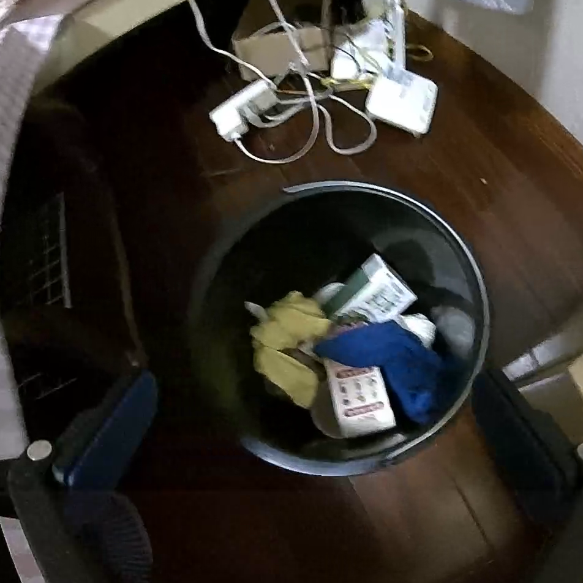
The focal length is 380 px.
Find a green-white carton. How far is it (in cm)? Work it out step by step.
Location: (373, 296)
Opposite edges: (350, 317), (397, 275)
Apparent size = sqrt((397 - 350)^2 + (317 - 275)^2) = 63 px
Physical size ≈ 6.6 cm
Depth = focal length * physical size / apparent size = 380 * 6.6 / 63 = 39.8 cm
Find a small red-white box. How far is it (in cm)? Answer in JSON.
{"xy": [361, 397], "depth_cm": 33.6}
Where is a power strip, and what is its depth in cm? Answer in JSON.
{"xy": [237, 108], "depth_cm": 68.2}
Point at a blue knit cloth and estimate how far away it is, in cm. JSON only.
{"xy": [401, 360], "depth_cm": 35.2}
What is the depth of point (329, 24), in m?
0.72
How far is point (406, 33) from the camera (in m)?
0.76
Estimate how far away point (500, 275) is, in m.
0.51
